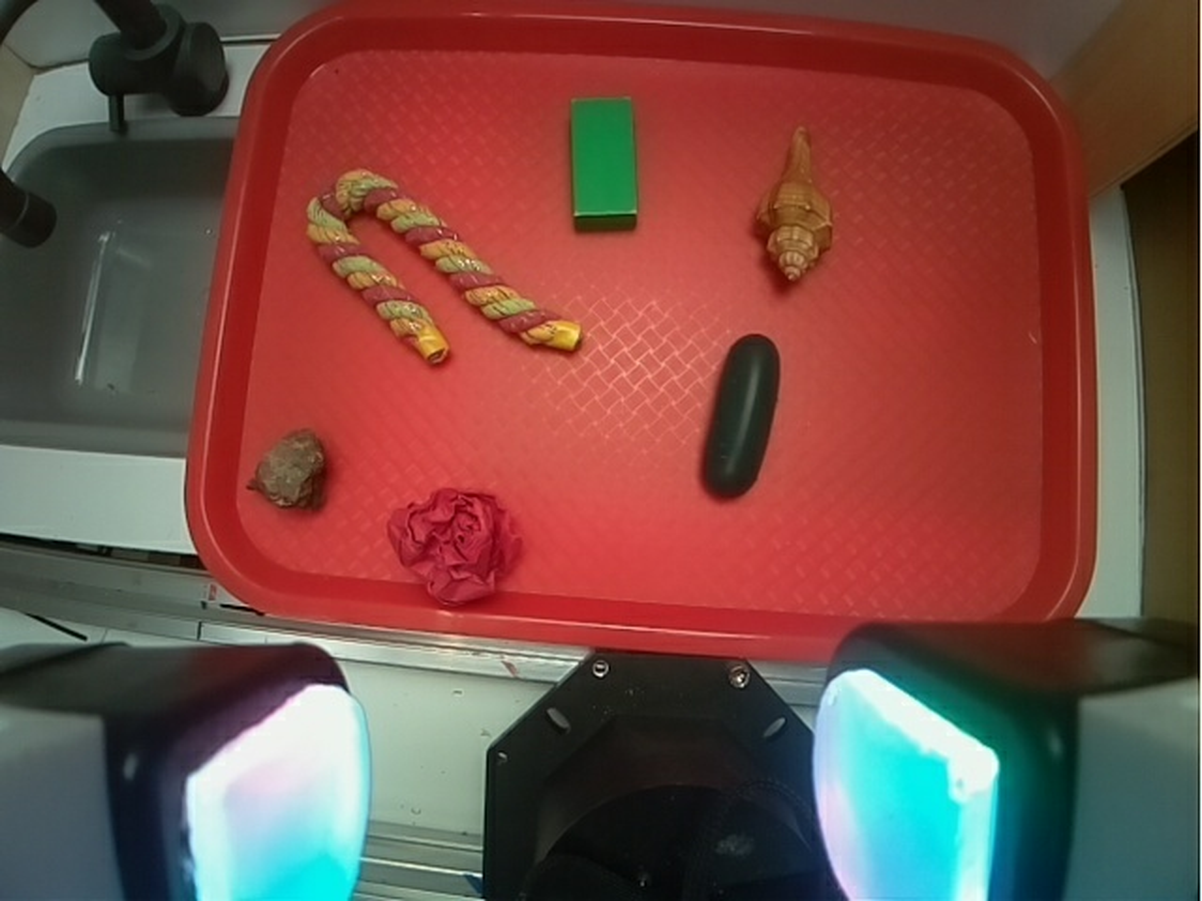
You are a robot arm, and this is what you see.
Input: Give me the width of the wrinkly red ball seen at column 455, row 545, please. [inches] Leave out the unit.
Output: 1.8
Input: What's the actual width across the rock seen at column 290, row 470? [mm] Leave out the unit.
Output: 29
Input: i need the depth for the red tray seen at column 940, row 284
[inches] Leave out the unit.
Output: 11.7
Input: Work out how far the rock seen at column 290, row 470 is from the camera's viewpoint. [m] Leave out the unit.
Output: 0.270
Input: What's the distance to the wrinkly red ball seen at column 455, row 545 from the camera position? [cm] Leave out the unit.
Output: 25.8
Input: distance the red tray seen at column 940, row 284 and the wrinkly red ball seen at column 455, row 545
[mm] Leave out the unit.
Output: 263
